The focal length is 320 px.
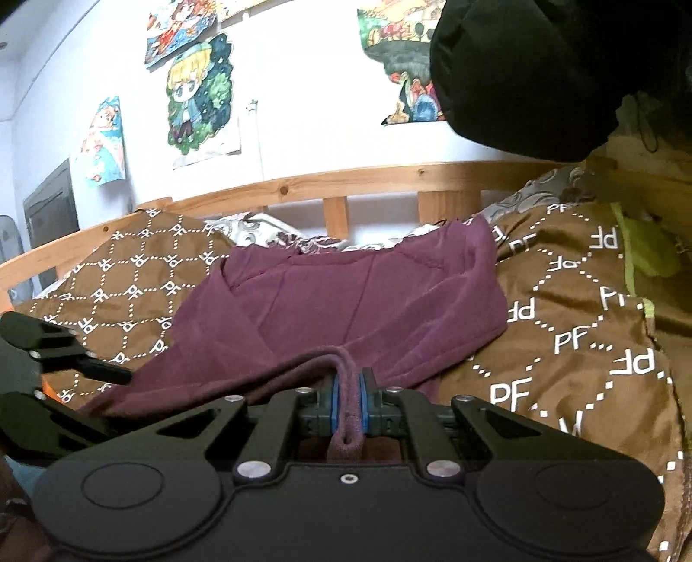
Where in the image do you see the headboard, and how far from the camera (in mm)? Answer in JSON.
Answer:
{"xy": [302, 186], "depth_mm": 635}

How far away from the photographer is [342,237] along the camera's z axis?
0.658m

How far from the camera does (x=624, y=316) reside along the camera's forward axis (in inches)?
7.62

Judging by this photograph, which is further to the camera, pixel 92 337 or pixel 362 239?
pixel 362 239

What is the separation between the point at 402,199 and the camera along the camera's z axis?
0.616 meters

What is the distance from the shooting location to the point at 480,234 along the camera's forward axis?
0.320 m

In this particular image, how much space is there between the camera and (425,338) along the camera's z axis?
26.5cm

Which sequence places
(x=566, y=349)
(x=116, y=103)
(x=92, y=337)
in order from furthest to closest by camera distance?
(x=116, y=103)
(x=92, y=337)
(x=566, y=349)

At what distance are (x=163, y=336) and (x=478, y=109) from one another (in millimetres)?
517

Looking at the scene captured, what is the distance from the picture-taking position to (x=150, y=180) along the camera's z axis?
2.680ft

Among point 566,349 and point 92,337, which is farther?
point 92,337

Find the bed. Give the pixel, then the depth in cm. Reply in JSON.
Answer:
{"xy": [584, 328], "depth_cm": 21.3}

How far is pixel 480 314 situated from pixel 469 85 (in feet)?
0.820

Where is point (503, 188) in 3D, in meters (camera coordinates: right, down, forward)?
(0.279, -0.200, 0.521)

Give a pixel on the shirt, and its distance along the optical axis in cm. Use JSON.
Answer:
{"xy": [346, 298], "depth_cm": 39.2}

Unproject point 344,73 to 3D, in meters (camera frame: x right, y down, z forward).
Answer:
(-0.014, -0.484, 0.575)

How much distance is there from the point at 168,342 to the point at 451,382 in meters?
0.385

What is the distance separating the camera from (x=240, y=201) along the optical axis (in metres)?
0.689

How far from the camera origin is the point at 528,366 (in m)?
0.217

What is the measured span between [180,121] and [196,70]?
0.513 ft
